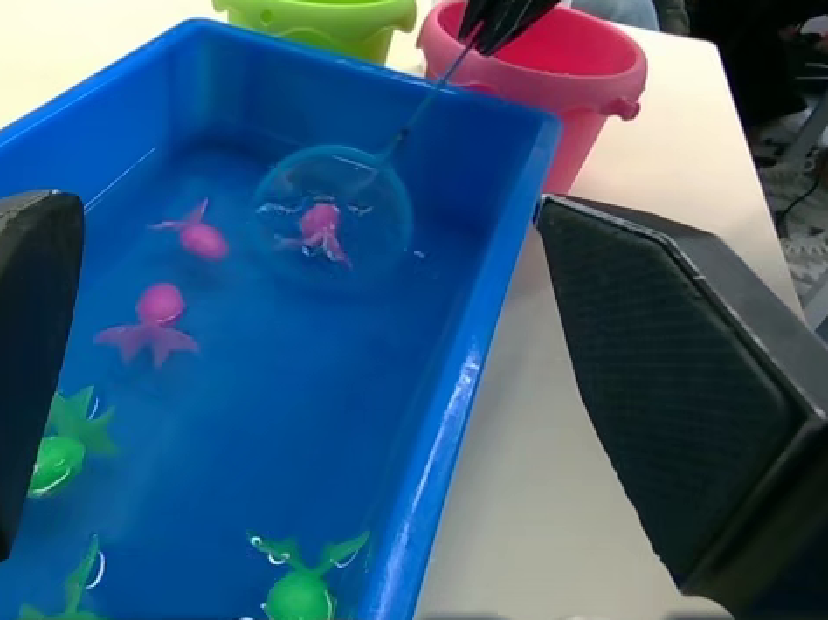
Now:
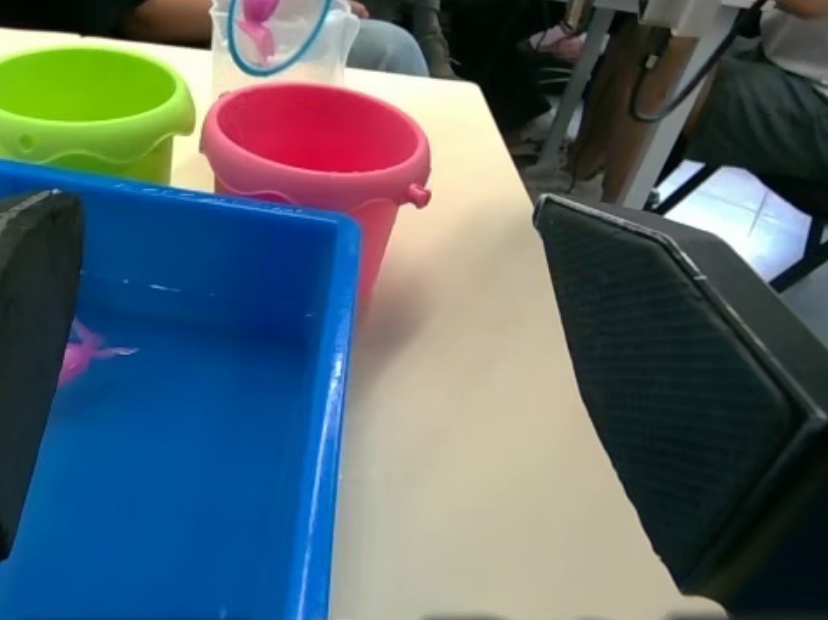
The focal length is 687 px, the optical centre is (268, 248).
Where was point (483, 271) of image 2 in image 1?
[683, 213]
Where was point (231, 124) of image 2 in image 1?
[450, 22]
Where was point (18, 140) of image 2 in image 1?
[259, 14]
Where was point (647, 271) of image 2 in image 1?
on the gripper
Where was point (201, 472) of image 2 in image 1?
[375, 314]
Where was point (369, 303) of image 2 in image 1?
hidden
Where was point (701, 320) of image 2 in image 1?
on the gripper
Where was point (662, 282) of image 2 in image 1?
on the gripper
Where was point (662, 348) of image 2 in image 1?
on the gripper
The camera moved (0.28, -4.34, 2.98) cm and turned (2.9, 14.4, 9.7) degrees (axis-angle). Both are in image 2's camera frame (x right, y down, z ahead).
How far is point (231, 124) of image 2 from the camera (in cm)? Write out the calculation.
In image 1: (450, 22)
Lens distortion: small
Without the rotation = (450, 22) rotated by (-2.9, -14.4, -9.7) degrees = (237, 54)
Disparity in y = 54 - 124 = -70 px
Pixels from centre = 54 - 248 = -194 px
Depth = (focal length * move down - pixels from centre * move ahead) / disparity = (687 * (-4.34) - (-194) * 2.98) / (-70) = (-2981.58 - (-578.12)) / (-70) = -2403.46 / (-70) = 34.3 cm
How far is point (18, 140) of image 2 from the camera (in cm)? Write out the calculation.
In image 1: (259, 14)
Lens distortion: small
Without the rotation = (259, 14) rotated by (-2.9, -14.4, -9.7) degrees = (46, 63)
Disparity in y = 63 - 140 = -77 px
Pixels from centre = 63 - 248 = -185 px
Depth = (focal length * move down - pixels from centre * move ahead) / disparity = (687 * (-4.34) - (-185) * 2.98) / (-77) = (-2981.58 - (-551.3)) / (-77) = -2430.28 / (-77) = 31.6 cm
